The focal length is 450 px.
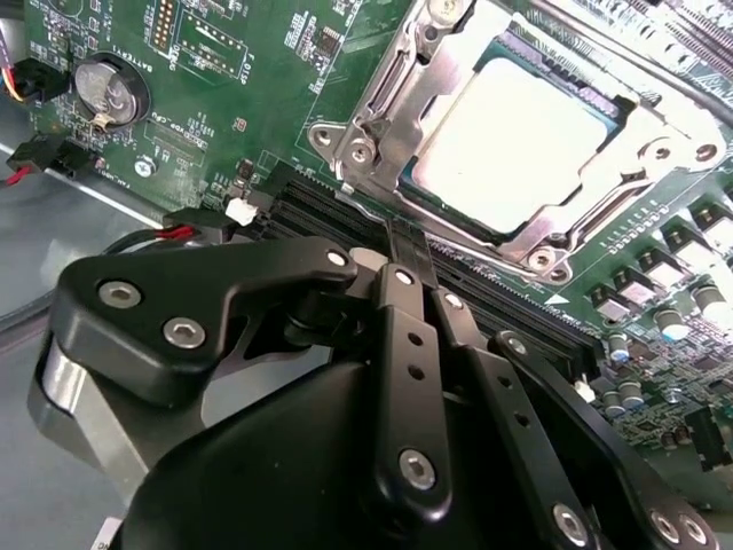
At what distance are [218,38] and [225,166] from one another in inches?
1.67

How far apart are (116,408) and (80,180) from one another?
131mm

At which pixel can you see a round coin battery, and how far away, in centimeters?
(109,93), 14.1 centimeters

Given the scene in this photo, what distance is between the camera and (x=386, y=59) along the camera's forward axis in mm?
119

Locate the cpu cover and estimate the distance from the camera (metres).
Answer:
(384,93), 0.123 metres

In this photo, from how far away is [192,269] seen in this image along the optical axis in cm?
8.6

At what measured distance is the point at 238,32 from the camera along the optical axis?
127mm

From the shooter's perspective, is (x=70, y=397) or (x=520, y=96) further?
(x=520, y=96)

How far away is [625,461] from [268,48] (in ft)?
0.44

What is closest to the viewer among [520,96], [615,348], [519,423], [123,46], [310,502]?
[310,502]

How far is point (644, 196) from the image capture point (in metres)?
0.14

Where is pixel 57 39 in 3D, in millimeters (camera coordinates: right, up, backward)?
(-95, 72, -139)

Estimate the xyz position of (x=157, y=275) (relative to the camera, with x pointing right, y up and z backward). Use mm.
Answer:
(-37, -1, -81)

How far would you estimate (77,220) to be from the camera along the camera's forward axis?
16.0 centimetres

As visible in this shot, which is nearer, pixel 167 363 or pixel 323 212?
pixel 167 363

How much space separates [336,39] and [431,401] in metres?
0.10

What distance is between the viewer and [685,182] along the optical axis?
13.0 centimetres

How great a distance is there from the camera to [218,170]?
0.522 feet

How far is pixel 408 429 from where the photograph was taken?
0.228ft
